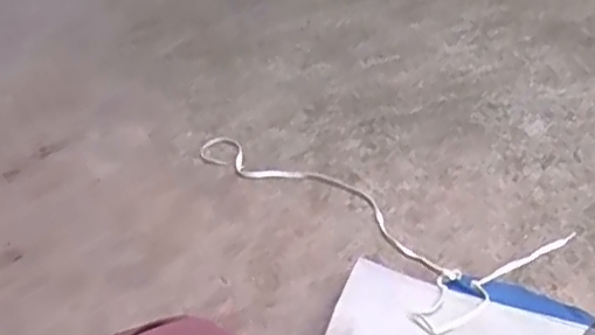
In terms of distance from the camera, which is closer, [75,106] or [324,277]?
[324,277]

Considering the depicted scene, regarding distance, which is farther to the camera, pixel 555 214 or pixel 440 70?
pixel 440 70

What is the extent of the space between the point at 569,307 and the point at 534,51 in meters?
0.587

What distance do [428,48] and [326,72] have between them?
20.6 cm

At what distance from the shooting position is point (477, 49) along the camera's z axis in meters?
1.368

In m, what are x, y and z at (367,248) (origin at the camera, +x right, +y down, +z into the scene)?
(0.098, 0.113, 1.013)

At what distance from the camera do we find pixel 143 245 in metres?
1.055

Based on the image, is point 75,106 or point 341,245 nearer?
point 341,245

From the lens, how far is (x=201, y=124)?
123.8 cm

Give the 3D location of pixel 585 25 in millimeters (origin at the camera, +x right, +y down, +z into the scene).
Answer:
(559, -277, 1417)

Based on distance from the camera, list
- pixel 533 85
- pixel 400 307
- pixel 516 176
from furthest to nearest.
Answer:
pixel 533 85
pixel 516 176
pixel 400 307

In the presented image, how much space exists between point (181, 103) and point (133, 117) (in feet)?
0.294

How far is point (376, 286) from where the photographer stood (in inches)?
35.90

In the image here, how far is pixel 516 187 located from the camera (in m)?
1.081

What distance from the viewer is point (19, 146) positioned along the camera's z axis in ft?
4.123

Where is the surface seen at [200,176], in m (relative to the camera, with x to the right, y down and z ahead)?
(-0.153, 0.015, 1.145)

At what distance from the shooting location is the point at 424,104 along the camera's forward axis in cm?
124.9

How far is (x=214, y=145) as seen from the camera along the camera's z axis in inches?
46.69

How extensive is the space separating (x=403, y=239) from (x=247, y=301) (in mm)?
240

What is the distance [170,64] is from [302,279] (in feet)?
1.806

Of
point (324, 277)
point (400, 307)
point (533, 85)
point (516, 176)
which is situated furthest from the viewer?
point (533, 85)

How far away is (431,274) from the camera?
95.3cm

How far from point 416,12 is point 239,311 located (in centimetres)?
81.6
